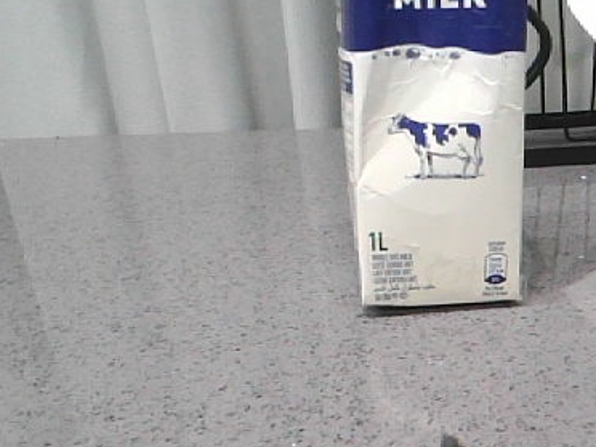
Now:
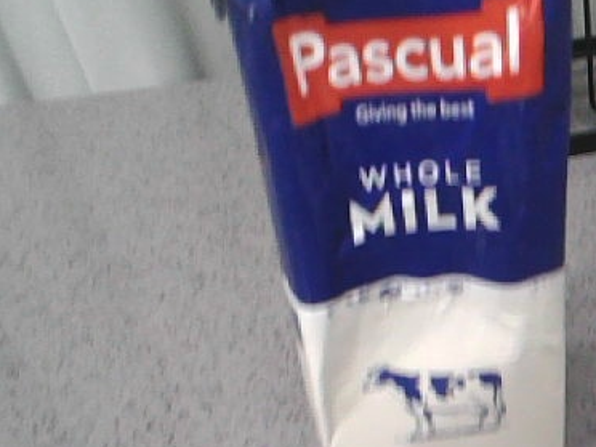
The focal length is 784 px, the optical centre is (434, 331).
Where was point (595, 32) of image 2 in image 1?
[570, 109]
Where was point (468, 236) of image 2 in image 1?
[465, 14]
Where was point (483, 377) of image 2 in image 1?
[468, 127]
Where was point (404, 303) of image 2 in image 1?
[421, 62]
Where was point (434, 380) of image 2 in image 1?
[436, 126]
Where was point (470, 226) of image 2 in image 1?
[467, 5]
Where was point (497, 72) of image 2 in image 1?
out of view
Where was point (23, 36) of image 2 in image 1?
[126, 82]
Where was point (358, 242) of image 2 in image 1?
[397, 7]
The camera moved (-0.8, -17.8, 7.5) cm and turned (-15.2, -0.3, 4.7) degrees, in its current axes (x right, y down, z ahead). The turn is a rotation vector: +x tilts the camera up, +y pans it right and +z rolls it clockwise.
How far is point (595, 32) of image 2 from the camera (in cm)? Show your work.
In image 1: (570, 109)
Lens distortion: small
Corrected for the turn = (570, 109) rotated by (15.2, 0.3, -4.7) degrees = (561, -153)
Parallax in y = -153 - 32 = -185 px
Pixels from centre = -153 - 331 = -484 px
Depth = (focal length · move down - pixels from centre · move ahead) / parallax = (784 · (-17.8) - (-484) · 7.5) / (-185) = (-13955.2 - (-3630)) / (-185) = -10325.2 / (-185) = 55.8 cm
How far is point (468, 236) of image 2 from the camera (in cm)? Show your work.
In image 1: (465, 14)
Lens distortion: small
Corrected for the turn = (465, 14) rotated by (15.2, 0.3, -4.7) degrees = (435, -266)
Parallax in y = -266 - 236 = -502 px
Pixels from centre = -266 - 331 = -597 px
Depth = (focal length · move down - pixels from centre · move ahead) / parallax = (784 · (-17.8) - (-597) · 7.5) / (-502) = (-13955.2 - (-4477.5)) / (-502) = -9477.7 / (-502) = 18.9 cm
